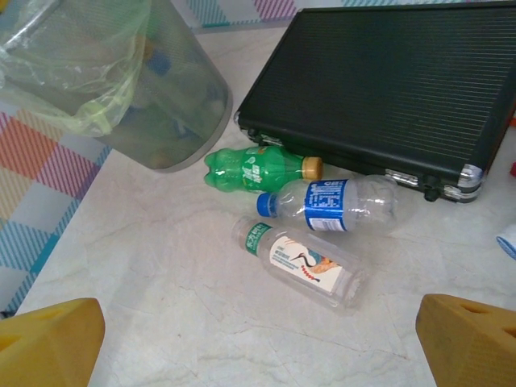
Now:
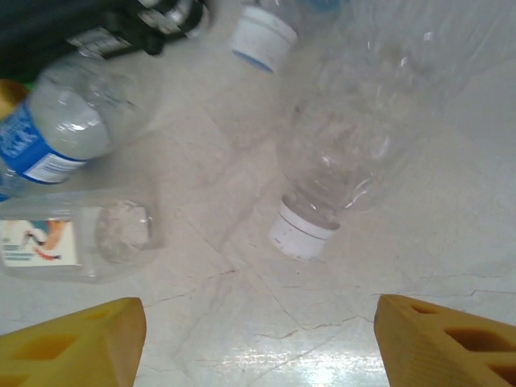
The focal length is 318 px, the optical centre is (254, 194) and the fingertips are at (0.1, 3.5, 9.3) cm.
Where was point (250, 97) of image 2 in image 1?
[479, 259]
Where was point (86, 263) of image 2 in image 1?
[336, 295]
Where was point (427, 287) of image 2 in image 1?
out of view
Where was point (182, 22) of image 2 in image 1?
[464, 198]
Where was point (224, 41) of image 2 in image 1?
[477, 217]
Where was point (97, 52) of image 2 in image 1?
[396, 180]
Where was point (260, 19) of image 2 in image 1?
out of view
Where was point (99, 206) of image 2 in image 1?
[358, 267]
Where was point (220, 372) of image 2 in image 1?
out of view
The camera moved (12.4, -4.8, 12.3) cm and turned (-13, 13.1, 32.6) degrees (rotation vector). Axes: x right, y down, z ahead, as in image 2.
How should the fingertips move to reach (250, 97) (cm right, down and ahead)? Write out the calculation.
In image 1: (479, 259)
Lens distortion: small
Without the rotation = (479, 259) rotated by (13, -13.1, -32.6) degrees = (370, 87)
Disparity in x = 370 - 250 = 120 px
Pixels from centre = 370 - 254 = 116 px
Depth = (focal length · move right - pixels from centre · move ahead) / disparity = (318 · 12.4 - 116 · 12.3) / 120 = (3943.2 - 1426.8) / 120 = 2516.4 / 120 = 21.0 cm
Right of the camera = (x - centre x) · depth / focal length = (250 - 254) · 21.0 / 318 = -0.3 cm
Down from the camera = (y - centre y) · depth / focal length = (97 - 194) · 21.0 / 318 = -6.4 cm
From the fingertips = (right, down, depth) - fingertips = (-0.3, -6.4, 21.0) - (0.1, 3.5, 9.3) = (-0.4, -9.9, 11.7) cm
If I closed now, would that point be between the fingertips? no
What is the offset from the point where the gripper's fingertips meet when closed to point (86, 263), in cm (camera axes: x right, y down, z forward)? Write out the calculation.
In image 1: (336, 295)
Lens distortion: small
Without the rotation = (336, 295) rotated by (13, -13.1, -32.6) degrees = (282, 185)
Disparity in x = 282 - 86 = 196 px
Pixels from centre = 282 - 254 = 28 px
Depth = (focal length · move right - pixels from centre · move ahead) / disparity = (318 · 12.4 - 28 · 12.3) / 196 = (3943.2 - 344.4) / 196 = 3598.8 / 196 = 18.4 cm
Right of the camera = (x - centre x) · depth / focal length = (86 - 254) · 18.4 / 318 = -9.7 cm
Down from the camera = (y - centre y) · depth / focal length = (263 - 194) · 18.4 / 318 = 4.0 cm
From the fingertips = (right, down, depth) - fingertips = (-9.7, 4.0, 18.4) - (0.1, 3.5, 9.3) = (-9.8, 0.5, 9.1) cm
If I closed now, would that point be between the fingertips? no
